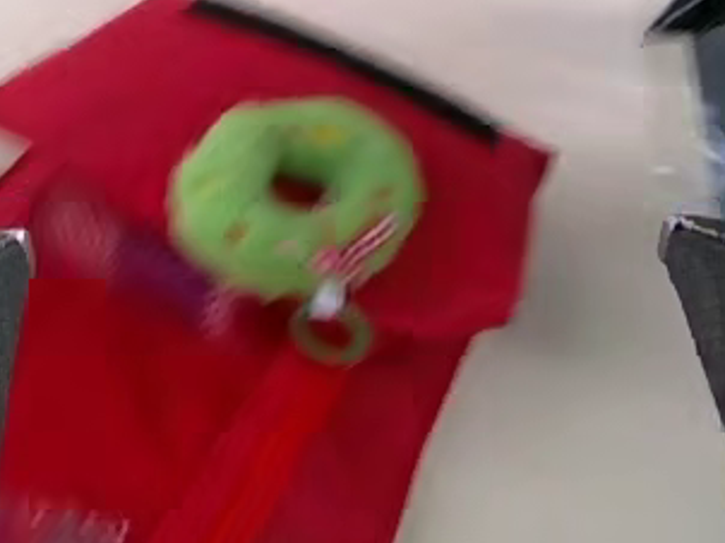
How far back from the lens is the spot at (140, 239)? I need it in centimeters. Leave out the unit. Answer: 29.0
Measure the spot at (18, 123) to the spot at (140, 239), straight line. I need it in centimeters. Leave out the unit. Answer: 5.4
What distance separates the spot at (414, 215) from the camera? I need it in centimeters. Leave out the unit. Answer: 28.0
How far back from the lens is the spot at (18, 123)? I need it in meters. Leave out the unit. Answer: 0.286
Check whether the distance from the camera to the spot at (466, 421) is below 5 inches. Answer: no
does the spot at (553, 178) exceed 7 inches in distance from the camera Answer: yes
